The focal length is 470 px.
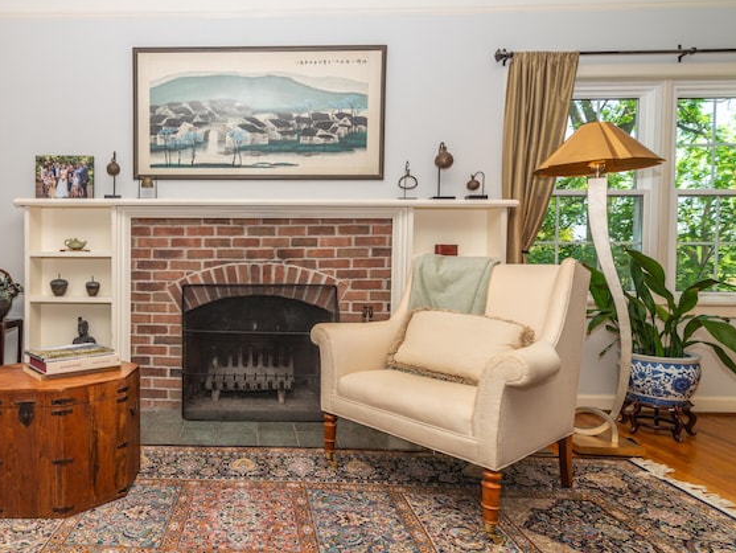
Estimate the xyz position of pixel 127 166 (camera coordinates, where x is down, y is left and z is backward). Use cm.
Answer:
(-73, 159, -311)

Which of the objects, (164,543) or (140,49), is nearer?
(164,543)

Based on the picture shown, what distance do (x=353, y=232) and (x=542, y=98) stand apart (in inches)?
58.0

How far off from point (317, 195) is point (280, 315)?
0.83m

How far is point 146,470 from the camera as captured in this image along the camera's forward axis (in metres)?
2.10

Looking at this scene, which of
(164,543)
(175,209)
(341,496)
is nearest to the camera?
(164,543)

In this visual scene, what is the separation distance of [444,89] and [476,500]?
2440mm

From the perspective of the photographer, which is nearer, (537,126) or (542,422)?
(542,422)

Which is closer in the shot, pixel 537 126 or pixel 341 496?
pixel 341 496

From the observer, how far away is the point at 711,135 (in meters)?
3.20

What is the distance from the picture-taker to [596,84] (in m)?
3.11

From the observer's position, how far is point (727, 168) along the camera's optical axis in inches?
126

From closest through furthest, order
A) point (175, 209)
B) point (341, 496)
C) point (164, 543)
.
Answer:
point (164, 543) → point (341, 496) → point (175, 209)

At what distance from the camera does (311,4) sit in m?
3.05

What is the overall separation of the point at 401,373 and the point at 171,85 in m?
2.39

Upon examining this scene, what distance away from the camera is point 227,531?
1.64m

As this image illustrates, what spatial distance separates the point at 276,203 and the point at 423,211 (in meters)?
0.96

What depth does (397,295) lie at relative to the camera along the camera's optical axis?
2.96 metres

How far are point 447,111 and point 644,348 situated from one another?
1.89 metres

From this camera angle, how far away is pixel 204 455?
7.51 feet

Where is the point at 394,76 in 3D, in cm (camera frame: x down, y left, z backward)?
(-131, -17, -309)

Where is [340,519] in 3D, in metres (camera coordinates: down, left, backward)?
(0.89, 0.10, -1.74)

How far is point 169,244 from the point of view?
2989 millimetres
